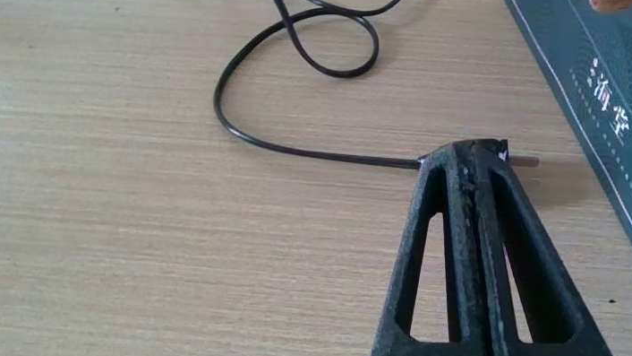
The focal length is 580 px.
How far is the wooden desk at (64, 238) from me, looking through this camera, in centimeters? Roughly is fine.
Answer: 29 cm.
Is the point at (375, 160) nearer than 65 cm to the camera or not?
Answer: Yep.
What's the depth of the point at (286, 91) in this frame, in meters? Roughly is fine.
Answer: 0.34 m.
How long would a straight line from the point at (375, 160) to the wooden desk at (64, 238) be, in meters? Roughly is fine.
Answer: 0.15 m.
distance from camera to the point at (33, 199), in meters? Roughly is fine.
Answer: 0.31 m.
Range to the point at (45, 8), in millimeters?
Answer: 427 mm.
